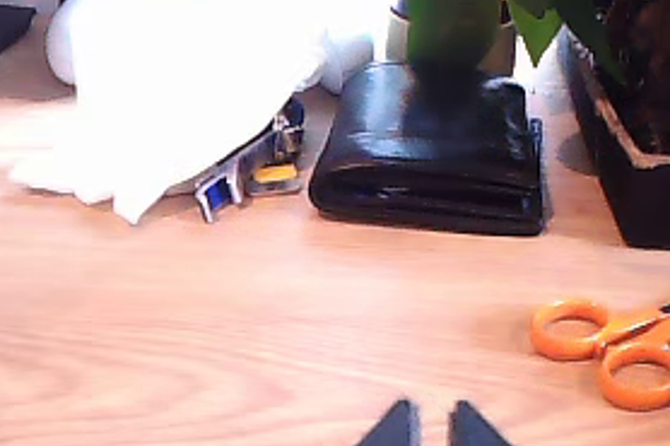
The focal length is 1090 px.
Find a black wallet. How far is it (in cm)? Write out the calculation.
Pixel: (430, 150)
Edges: (328, 137), (542, 158)
Apparent size = sqrt((542 - 328)^2 + (158 - 137)^2) = 215 px
True size ≈ 9.0 cm
Distance = focal length * true size / apparent size = 1090 * 9.0 / 215 = 45.6 cm
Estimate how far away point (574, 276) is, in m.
0.420
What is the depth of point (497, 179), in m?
0.438
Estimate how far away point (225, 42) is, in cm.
46.3
